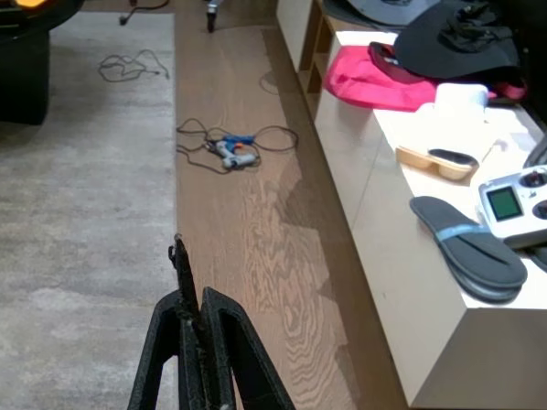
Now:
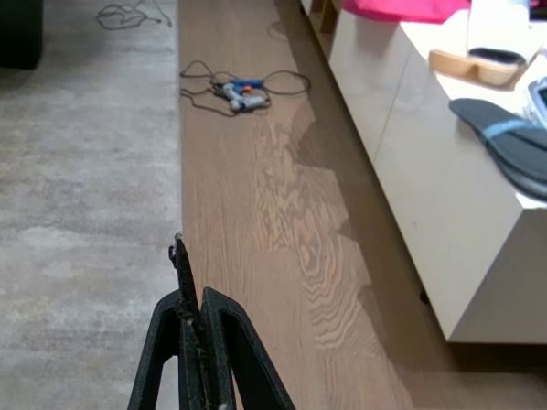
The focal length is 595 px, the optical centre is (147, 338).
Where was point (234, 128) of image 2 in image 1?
[226, 186]
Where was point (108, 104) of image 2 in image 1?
[109, 162]
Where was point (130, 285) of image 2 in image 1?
[129, 347]
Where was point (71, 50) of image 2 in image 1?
[75, 104]
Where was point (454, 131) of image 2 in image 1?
[415, 224]
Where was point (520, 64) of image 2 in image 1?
[473, 164]
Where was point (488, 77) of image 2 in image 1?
[446, 173]
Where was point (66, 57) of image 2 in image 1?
[70, 111]
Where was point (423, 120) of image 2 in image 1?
[391, 204]
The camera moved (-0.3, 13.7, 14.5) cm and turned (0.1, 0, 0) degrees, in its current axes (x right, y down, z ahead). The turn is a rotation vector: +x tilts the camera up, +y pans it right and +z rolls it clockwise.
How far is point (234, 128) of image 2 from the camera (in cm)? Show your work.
Match in image 1: (226, 186)
Lens distortion: small
Without the rotation = (226, 186) rotated by (-0.1, 0, 0) degrees = (226, 187)
Parallax in y = 187 − 128 = 59 px
Pixels from centre = 187 − 338 = -151 px
Depth = (focal length × move down − pixels from centre × move ahead) ÷ parallax = (595 × 13.7 − (-151) × 14.5) ÷ 59 = (8151.5 − (-2189.5)) ÷ 59 = 10341 ÷ 59 = 175.3 cm
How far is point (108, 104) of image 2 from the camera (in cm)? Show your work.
Match in image 1: (109, 162)
Lens distortion: small
Without the rotation = (109, 162) rotated by (-0.1, 0, 0) degrees = (109, 163)
Parallax in y = 163 − 104 = 59 px
Pixels from centre = 163 − 338 = -175 px
Depth = (focal length × move down − pixels from centre × move ahead) ÷ parallax = (595 × 13.7 − (-175) × 14.5) ÷ 59 = (8151.5 − (-2537.5)) ÷ 59 = 10689 ÷ 59 = 181.2 cm
